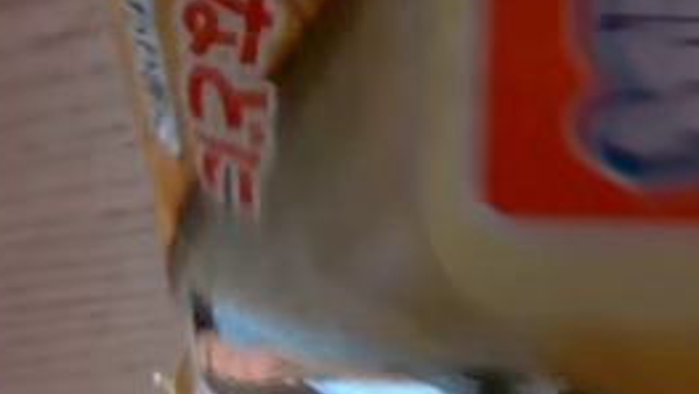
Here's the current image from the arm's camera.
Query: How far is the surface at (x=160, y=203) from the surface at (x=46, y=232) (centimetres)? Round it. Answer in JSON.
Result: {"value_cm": 2}
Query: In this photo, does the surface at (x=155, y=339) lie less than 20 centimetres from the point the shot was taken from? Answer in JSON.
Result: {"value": true}
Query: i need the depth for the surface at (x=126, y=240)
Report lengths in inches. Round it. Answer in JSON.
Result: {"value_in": 5}
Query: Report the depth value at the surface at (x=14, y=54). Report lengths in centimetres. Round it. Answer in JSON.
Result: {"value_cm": 12}
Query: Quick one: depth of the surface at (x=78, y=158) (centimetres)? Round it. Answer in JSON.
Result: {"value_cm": 12}
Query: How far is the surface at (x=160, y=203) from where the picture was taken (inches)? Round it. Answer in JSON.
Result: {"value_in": 5}
